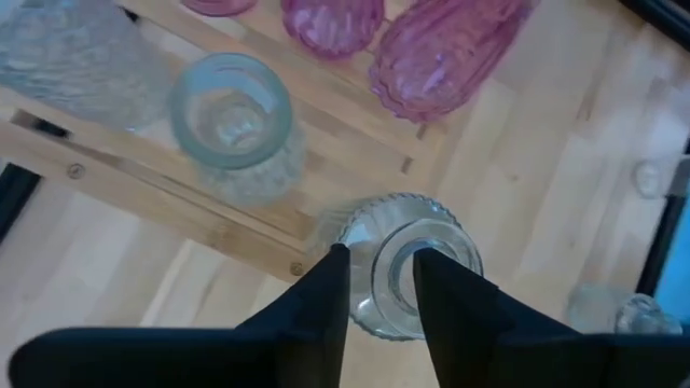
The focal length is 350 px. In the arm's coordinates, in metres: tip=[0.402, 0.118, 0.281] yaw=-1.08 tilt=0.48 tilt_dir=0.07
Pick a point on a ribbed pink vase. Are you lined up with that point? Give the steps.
Ribbed pink vase: at (334, 26)
Spot straight below the gripper: (380, 257)
Error right in the image ≈ -0.003 m
Error up in the image ≈ 0.118 m
Image right, in the arm's axes = (cos(yaw), sin(yaw)) = (cos(-1.08), sin(-1.08)) = (0.471, -0.882)
Image up, in the arm's axes = (-sin(yaw), cos(yaw)) = (0.882, 0.471)
Move = error right × image right + error up × image up = -0.003 × (0.471, -0.882) + 0.118 × (0.882, 0.471) = (0.103, 0.058) m
Goal = tip + move = (0.402, 0.118) + (0.103, 0.058) = (0.505, 0.176) m
Length of the move = √(0.103² + 0.058²) = 0.118 m
Lined up (within 0.02 m)? 0.118 ≥ 0.02, so no
